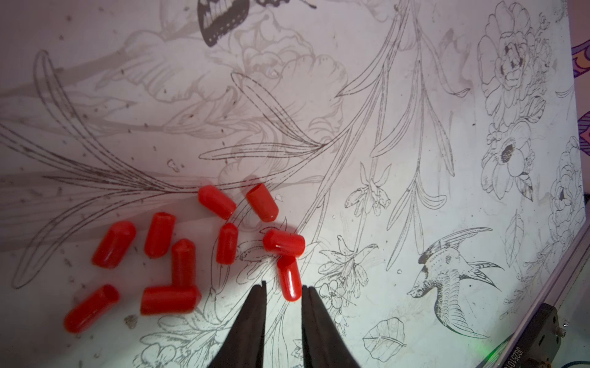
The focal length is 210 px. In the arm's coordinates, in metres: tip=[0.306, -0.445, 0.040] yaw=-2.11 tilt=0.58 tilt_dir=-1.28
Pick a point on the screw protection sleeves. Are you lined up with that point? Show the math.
Screw protection sleeves: at (226, 241)
Where the gripper would land: (268, 275)
Offset right in the image ≈ -0.024 m
Offset up in the image ≈ 0.023 m
Image right, in the arm's axes = (cos(yaw), sin(yaw)) = (cos(-2.11), sin(-2.11)) = (-0.513, -0.858)
Image up, in the arm's axes = (-sin(yaw), cos(yaw)) = (0.858, -0.513)
Move = offset right × image right + offset up × image up = -0.024 × (-0.513, -0.858) + 0.023 × (0.858, -0.513) = (0.032, 0.009) m
New position = tip + move = (0.306, -0.445) + (0.032, 0.009) = (0.338, -0.436) m
Length of the move = √(0.032² + 0.009²) = 0.033 m
Lined up (within 0.02 m)? 0.033 ≥ 0.02, so no
